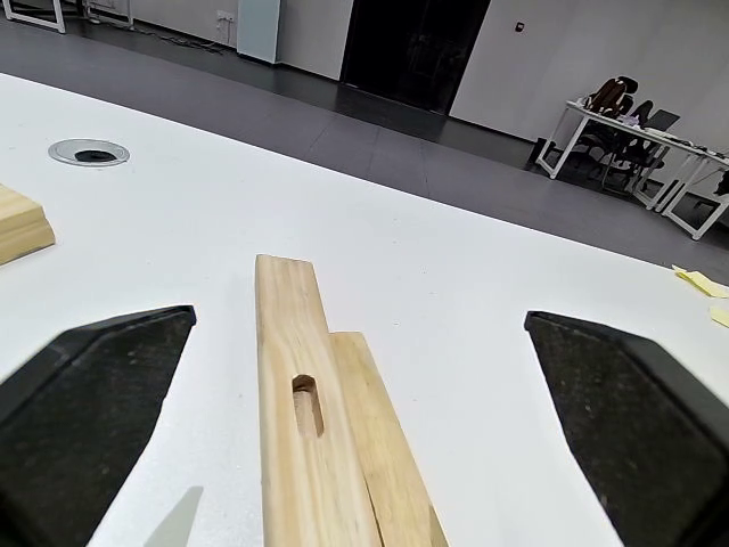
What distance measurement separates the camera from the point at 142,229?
0.24 m

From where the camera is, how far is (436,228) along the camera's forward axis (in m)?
0.38

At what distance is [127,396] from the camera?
2.76 inches

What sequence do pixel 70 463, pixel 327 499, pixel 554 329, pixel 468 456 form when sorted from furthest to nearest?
pixel 468 456
pixel 327 499
pixel 554 329
pixel 70 463

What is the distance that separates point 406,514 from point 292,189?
0.31 meters

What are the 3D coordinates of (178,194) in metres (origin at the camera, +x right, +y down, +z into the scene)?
(-0.156, -0.084, 0.292)

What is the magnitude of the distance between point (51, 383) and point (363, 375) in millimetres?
143

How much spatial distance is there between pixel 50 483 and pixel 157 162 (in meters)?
0.34

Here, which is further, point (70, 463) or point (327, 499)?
point (327, 499)

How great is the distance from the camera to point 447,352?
22.9 centimetres

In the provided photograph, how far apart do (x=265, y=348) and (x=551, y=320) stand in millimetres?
126

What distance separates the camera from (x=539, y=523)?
155 millimetres

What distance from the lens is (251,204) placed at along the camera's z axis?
31.2cm

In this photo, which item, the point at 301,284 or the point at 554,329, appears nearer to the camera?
the point at 554,329

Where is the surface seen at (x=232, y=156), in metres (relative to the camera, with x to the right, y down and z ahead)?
(-0.142, -0.149, 0.377)

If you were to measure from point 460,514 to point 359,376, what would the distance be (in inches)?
2.96

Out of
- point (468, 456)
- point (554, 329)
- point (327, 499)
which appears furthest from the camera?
point (468, 456)

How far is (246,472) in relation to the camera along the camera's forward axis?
141 mm

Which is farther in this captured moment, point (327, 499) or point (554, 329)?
point (327, 499)

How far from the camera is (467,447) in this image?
0.18m

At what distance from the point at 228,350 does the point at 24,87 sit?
45.8cm

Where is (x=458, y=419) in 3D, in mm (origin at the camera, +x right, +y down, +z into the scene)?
(52, 69, 189)

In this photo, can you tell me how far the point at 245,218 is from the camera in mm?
291
